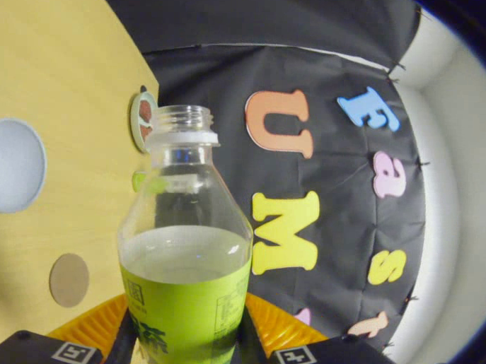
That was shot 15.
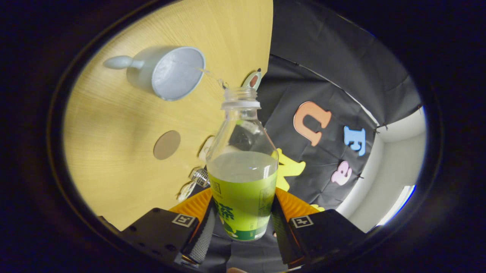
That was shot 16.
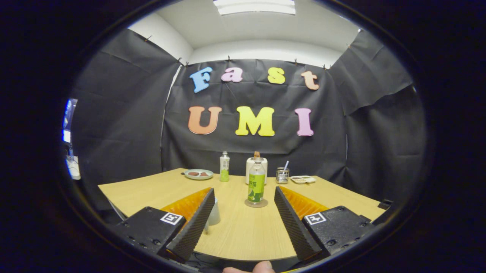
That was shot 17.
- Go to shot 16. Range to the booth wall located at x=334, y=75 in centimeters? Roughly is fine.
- Approximately 62 cm.
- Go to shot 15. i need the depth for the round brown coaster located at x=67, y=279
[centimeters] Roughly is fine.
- Approximately 27 cm.
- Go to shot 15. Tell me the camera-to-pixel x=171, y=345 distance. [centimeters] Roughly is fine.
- Approximately 8 cm.
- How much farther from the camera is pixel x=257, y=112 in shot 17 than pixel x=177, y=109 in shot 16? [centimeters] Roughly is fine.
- 72 cm.
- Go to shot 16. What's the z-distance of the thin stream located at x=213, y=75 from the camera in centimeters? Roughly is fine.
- Approximately 36 cm.
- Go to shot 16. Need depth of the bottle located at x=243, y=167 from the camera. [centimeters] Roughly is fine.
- Approximately 9 cm.
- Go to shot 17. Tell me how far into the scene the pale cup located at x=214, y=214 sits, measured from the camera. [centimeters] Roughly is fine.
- Approximately 27 cm.
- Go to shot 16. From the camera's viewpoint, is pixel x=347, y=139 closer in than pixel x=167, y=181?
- Nope.
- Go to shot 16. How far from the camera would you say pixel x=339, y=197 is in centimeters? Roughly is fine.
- Approximately 78 cm.
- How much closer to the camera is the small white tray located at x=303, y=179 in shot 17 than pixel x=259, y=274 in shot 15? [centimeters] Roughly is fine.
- 13 cm.
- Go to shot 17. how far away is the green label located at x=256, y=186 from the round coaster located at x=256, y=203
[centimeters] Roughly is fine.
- Approximately 9 cm.
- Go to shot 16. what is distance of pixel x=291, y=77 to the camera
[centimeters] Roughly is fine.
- Approximately 75 cm.
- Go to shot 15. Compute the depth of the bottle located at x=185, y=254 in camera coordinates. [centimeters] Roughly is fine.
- Approximately 9 cm.
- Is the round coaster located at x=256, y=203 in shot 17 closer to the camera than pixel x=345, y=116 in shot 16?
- Yep.
